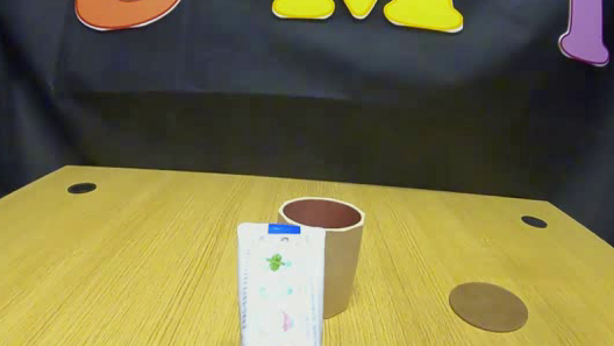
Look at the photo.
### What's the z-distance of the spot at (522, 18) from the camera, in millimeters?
572 mm.

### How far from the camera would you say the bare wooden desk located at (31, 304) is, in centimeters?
25.9 cm.

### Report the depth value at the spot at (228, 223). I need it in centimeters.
49.1 cm.

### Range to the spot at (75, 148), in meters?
0.670 m.

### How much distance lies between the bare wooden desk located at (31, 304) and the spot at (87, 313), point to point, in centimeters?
6.5 cm.

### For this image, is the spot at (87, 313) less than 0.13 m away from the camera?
No.

